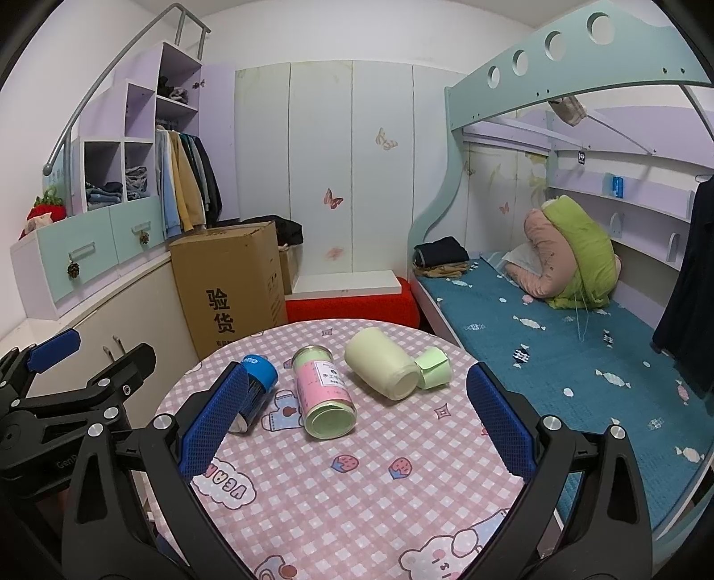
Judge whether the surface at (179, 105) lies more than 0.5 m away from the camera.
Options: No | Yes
Yes
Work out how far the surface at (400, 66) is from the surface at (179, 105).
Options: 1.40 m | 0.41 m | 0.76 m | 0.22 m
1.40 m
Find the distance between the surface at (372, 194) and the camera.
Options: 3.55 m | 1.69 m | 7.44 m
1.69 m
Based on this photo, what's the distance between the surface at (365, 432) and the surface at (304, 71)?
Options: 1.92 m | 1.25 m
1.92 m
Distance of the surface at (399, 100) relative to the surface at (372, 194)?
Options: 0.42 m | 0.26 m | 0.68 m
0.68 m
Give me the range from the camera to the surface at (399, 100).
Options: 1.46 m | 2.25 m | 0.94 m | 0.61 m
1.46 m
